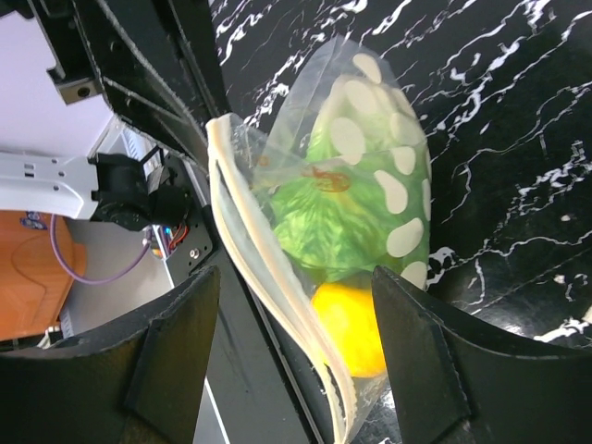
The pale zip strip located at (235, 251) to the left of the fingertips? Yep
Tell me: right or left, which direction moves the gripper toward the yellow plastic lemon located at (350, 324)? Right
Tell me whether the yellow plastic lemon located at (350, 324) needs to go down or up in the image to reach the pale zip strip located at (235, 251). Up
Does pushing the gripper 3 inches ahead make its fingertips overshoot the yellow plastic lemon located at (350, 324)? Yep
